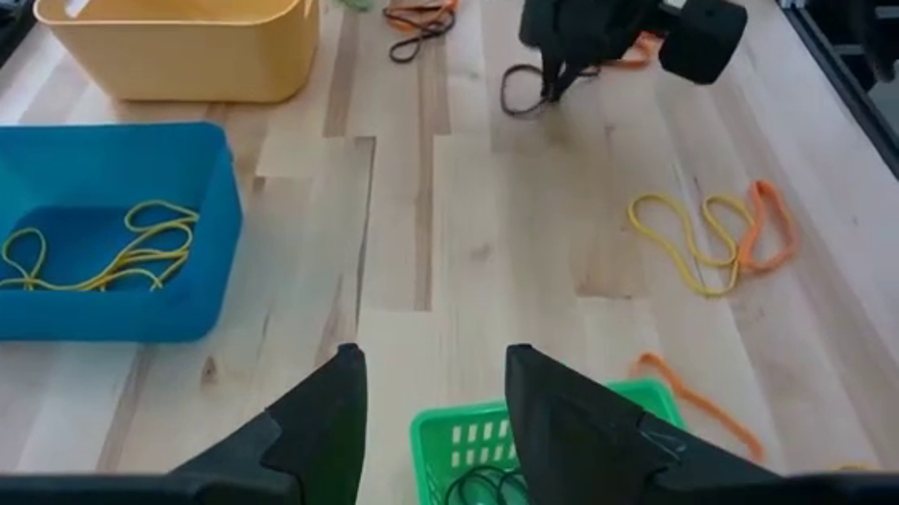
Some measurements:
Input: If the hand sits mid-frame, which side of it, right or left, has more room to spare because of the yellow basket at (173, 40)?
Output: right
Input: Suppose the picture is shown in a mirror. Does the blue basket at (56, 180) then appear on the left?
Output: no
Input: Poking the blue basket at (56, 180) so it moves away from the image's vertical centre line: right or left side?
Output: right
